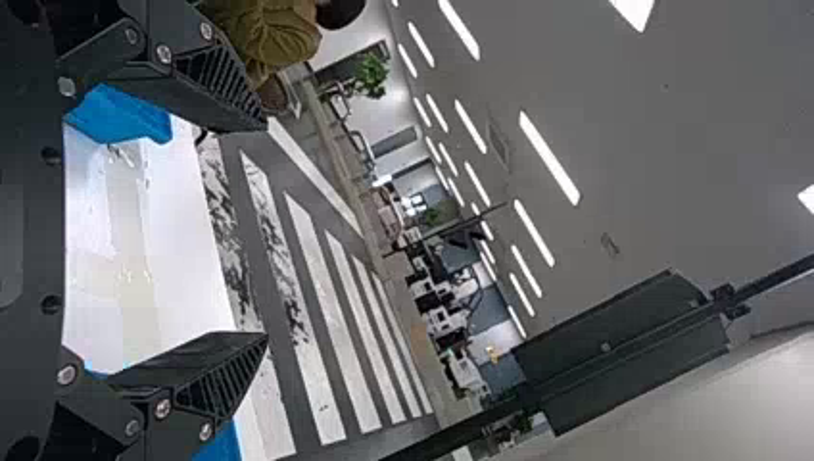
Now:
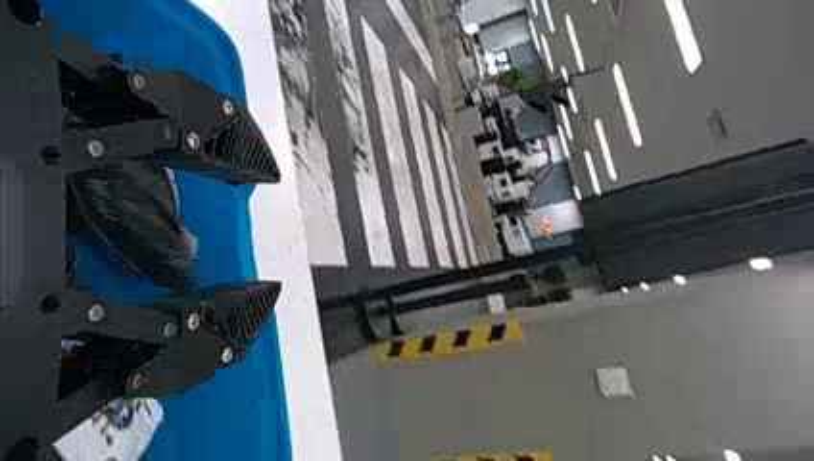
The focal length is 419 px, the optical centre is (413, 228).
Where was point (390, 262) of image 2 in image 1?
[341, 434]
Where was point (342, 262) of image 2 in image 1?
[291, 450]
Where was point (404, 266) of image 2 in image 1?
[355, 434]
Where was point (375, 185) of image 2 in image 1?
[315, 352]
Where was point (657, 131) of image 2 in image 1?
[564, 252]
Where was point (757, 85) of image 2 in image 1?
[627, 212]
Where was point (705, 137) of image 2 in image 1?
[602, 256]
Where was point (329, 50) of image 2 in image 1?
[258, 233]
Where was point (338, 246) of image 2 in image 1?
[286, 432]
